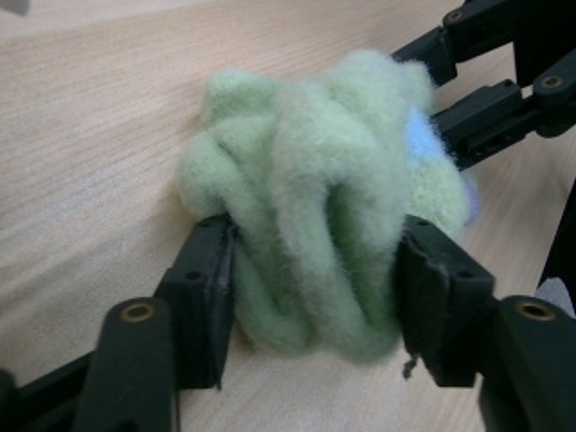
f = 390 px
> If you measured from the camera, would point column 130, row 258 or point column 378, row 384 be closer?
point column 130, row 258
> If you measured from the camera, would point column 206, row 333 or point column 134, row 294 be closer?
point column 206, row 333
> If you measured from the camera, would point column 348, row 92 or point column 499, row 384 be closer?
point column 499, row 384
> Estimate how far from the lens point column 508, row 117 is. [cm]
about 12.8 cm
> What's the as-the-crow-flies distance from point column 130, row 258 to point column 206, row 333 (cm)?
about 4.2 cm
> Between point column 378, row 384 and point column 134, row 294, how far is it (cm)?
about 8.0 cm
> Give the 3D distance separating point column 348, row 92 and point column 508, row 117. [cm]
about 7.1 cm
